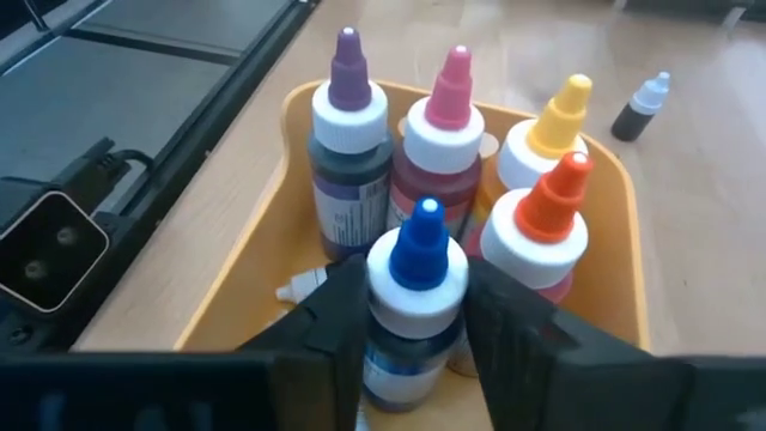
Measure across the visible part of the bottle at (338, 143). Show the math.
Physical size: about 3.1 cm
Edges: (309, 143), (393, 143)
Apparent size = 393 - 309 = 84 px
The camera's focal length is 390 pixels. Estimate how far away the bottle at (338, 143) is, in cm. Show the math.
Depth = focal length * physical size / apparent size = 390 * 3.1 / 84 = 14.4 cm
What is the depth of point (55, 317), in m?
0.166
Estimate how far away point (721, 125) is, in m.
0.287
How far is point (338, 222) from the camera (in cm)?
16.7
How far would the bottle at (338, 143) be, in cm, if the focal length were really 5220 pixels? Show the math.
Depth = focal length * physical size / apparent size = 5220 * 3.1 / 84 = 192.6 cm
